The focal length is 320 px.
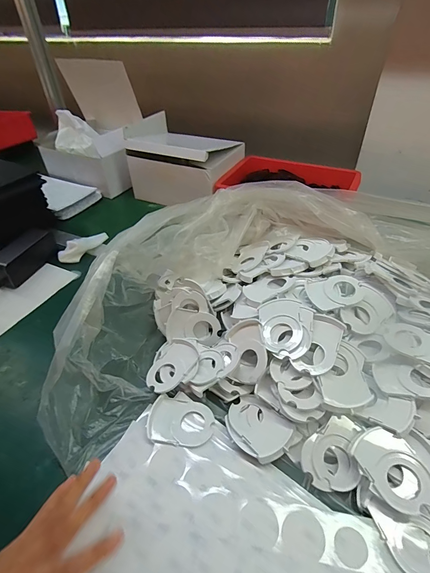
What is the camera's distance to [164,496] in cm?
33.0

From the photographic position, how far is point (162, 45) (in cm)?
170.9

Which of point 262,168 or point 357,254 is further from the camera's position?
point 262,168

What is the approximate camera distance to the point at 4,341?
1.667ft

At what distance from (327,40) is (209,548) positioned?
161.9cm

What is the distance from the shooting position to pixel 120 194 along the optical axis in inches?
35.05

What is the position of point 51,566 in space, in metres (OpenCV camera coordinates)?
(-0.134, 0.229, 0.260)

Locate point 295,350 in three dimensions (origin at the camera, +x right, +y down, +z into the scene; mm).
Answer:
(98, 79, 388)

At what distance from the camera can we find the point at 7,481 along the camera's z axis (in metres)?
0.36

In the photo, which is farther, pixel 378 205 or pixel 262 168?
pixel 262 168

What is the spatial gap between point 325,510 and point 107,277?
365 mm

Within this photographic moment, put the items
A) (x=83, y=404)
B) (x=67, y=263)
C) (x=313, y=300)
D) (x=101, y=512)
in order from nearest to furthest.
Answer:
(x=101, y=512) < (x=83, y=404) < (x=313, y=300) < (x=67, y=263)

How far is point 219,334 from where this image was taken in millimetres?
482

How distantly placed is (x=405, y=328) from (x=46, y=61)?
1280mm

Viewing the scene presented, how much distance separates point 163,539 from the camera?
0.992 ft

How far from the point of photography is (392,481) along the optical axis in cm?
32.2

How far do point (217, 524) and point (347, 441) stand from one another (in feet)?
0.53

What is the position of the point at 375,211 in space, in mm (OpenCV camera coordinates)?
(257, -120, 510)

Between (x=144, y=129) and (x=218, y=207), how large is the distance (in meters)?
0.50

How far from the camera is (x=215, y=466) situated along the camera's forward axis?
0.35 m

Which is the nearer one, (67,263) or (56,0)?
(67,263)

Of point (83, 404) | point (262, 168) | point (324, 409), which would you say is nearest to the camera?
point (324, 409)

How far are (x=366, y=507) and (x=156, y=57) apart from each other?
2.10m
